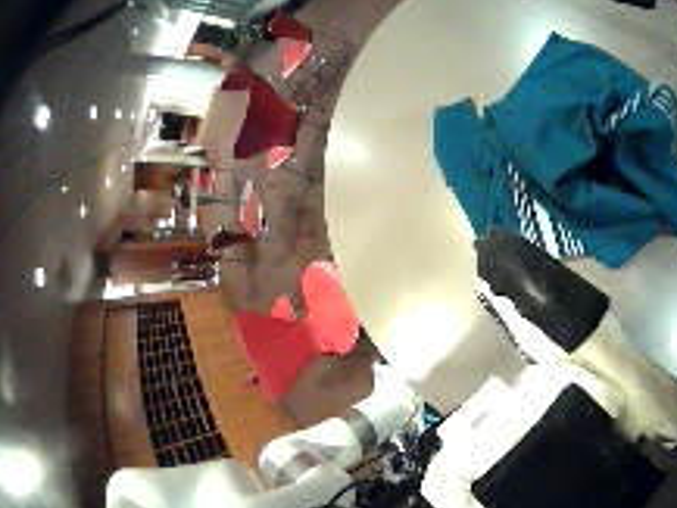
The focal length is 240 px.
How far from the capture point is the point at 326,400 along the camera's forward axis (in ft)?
6.550

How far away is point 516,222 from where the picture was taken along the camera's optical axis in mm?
198

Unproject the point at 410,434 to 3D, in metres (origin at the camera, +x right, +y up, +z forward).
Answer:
(0.142, -0.401, 0.417)

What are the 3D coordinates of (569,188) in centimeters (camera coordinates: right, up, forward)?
(17.3, 5.9, 12.7)

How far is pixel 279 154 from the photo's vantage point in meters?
1.526

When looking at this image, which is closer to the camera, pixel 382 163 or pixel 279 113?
pixel 382 163

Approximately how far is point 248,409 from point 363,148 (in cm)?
329.7

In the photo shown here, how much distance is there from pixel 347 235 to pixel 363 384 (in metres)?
1.485

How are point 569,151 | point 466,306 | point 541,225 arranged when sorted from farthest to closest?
point 466,306 → point 541,225 → point 569,151

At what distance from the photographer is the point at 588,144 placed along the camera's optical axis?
11.2 centimetres

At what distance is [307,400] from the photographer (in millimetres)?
2284

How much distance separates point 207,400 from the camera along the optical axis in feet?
8.389

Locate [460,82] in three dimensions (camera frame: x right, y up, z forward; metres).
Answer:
(0.169, 0.275, 0.294)

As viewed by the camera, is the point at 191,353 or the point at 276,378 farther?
the point at 191,353

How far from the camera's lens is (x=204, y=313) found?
3.857m

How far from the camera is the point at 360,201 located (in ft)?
1.505

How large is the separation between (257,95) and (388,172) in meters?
1.165

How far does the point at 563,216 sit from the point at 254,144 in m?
1.370

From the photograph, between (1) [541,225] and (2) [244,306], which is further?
(2) [244,306]

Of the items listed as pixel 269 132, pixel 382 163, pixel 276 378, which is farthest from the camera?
pixel 269 132

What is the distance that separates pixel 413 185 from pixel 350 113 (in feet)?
0.824

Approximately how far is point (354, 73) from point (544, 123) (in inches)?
19.31

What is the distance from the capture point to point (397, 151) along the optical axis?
38.6cm
